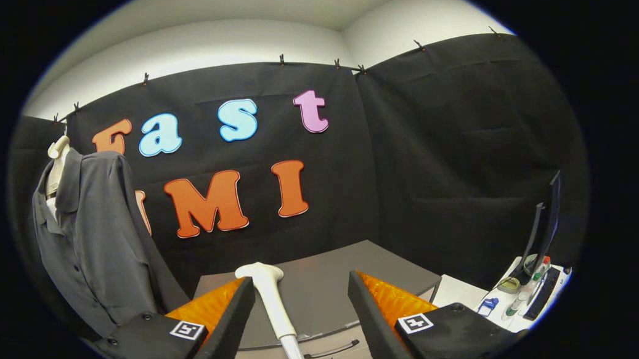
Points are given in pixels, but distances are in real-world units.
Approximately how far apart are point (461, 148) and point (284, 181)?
0.971 metres

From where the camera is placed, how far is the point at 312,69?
119.0cm

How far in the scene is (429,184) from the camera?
1.037 meters

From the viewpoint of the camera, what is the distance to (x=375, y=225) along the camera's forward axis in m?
1.354

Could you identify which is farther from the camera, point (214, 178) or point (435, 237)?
point (435, 237)

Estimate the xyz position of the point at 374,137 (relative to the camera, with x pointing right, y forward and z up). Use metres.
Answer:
(0.388, 1.362, 0.346)

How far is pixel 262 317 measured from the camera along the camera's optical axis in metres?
0.277

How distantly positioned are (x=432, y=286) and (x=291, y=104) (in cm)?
117.1

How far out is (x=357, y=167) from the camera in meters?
1.299

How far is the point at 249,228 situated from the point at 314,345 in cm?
77.3

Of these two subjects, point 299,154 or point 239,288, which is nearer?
point 239,288

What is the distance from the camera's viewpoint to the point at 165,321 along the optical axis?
47 millimetres

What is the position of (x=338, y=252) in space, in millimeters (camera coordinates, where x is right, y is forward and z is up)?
(59, 542, -239)

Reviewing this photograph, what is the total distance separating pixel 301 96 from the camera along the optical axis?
1146 millimetres

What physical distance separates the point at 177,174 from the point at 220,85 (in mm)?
613

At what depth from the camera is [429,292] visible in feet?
0.996

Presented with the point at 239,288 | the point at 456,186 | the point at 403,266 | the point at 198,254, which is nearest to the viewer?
the point at 239,288

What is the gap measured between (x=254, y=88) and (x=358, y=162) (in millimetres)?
830

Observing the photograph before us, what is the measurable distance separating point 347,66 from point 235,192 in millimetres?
1328

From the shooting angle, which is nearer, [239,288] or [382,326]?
[382,326]

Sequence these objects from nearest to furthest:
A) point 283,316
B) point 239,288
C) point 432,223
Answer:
1. point 239,288
2. point 283,316
3. point 432,223

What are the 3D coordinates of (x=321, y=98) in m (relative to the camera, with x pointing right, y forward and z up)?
(0.027, 1.213, 0.600)

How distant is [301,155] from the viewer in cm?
112.5
